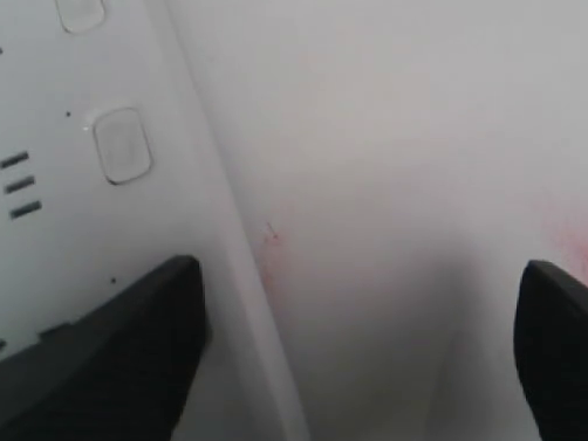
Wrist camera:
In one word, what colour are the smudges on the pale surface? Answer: Pink
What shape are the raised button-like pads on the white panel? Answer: They are rectangles with rounded corners.
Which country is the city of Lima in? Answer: Peru
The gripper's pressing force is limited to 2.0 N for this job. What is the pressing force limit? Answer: The pressing force limit is 2.0 N.
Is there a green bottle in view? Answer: No, there isn't one.
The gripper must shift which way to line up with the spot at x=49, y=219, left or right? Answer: left
